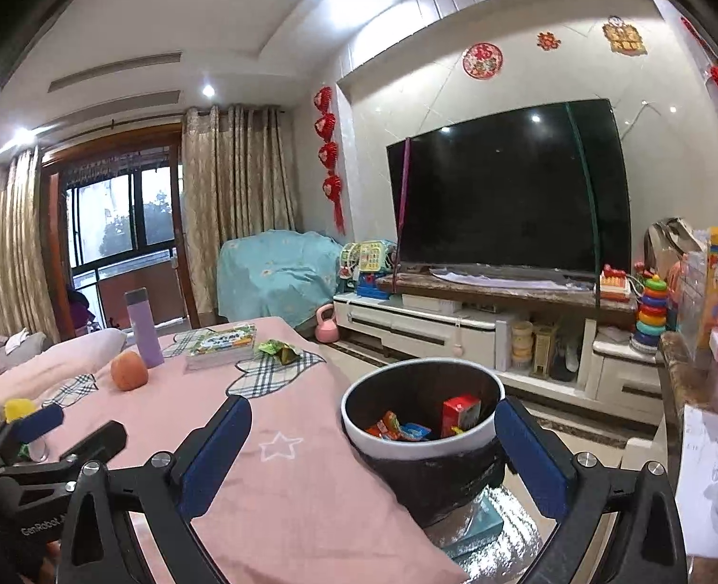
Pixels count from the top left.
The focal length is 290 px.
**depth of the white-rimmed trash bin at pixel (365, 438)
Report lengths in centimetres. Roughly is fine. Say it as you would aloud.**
Twenty-seven centimetres

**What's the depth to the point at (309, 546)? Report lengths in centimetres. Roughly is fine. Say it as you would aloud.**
Sixteen centimetres

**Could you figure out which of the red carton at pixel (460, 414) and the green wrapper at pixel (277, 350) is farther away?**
The green wrapper

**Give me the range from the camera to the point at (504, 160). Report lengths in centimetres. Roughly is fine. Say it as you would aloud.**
One hundred four centimetres

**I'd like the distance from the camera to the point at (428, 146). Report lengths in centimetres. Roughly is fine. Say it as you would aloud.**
One hundred thirty-three centimetres

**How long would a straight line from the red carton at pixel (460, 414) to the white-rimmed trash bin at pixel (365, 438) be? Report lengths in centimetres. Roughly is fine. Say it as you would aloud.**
Fifteen centimetres

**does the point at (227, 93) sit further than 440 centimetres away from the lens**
No

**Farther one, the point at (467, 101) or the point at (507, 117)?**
The point at (467, 101)

